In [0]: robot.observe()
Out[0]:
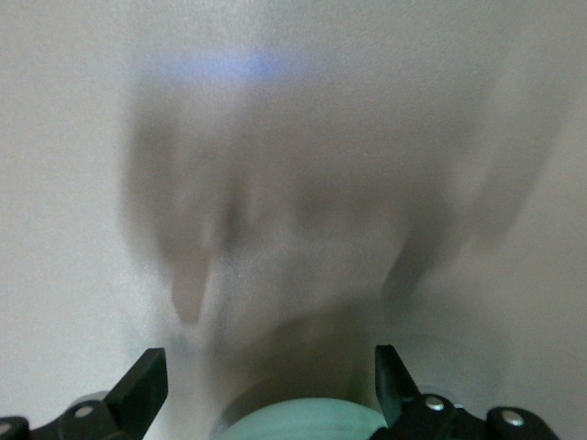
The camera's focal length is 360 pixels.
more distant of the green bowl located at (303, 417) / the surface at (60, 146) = the green bowl located at (303, 417)
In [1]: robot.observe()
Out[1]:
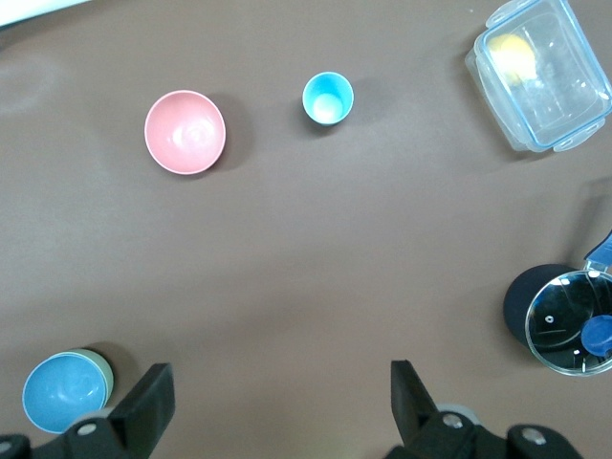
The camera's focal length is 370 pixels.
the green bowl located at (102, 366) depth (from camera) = 0.67 metres
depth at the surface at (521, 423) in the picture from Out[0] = 0.09 metres
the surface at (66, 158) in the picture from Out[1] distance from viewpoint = 0.67 metres
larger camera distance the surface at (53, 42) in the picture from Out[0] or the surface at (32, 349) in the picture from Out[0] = the surface at (32, 349) in the picture from Out[0]
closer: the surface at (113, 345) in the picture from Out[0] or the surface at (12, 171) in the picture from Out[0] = the surface at (12, 171) in the picture from Out[0]
